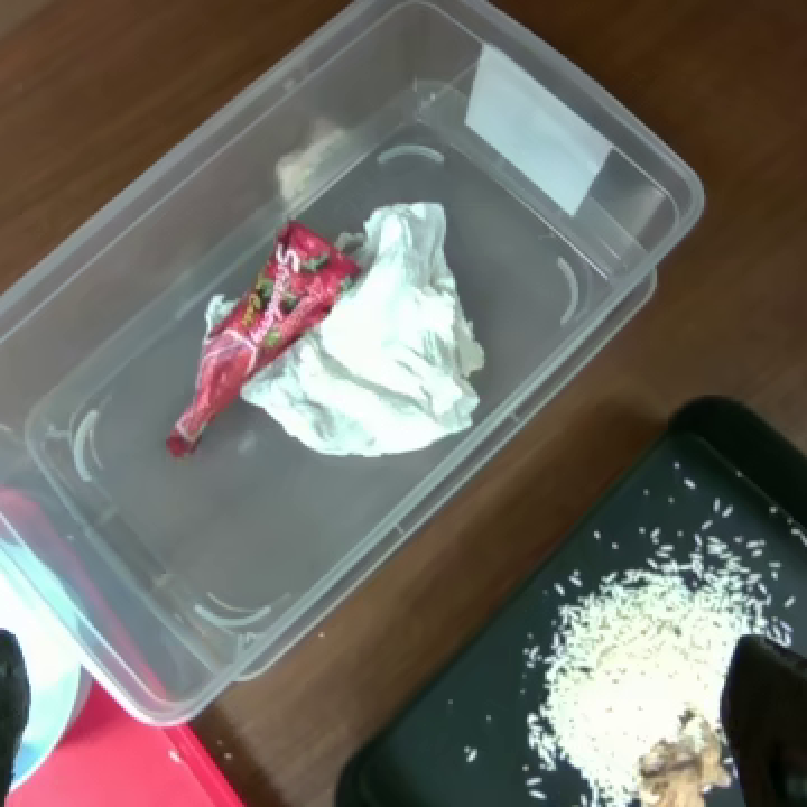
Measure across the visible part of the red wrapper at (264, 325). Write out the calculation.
Physical size ~ 13.5 cm
Endpoints: (171, 449), (326, 243)
Size in pixels = sqrt((326 - 171)**2 + (449 - 243)**2) = 258 px
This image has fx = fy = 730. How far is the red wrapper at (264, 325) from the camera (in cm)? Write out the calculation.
Distance from the camera = focal length * physical size / size in pixels = 730 * 13.5 / 258 = 38.2 cm
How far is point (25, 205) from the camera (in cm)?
44.5
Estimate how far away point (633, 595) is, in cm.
36.7
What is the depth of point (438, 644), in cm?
36.8
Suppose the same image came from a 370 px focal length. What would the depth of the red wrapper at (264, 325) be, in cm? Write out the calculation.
Distance from the camera = focal length * physical size / size in pixels = 370 * 13.5 / 258 = 19.4 cm
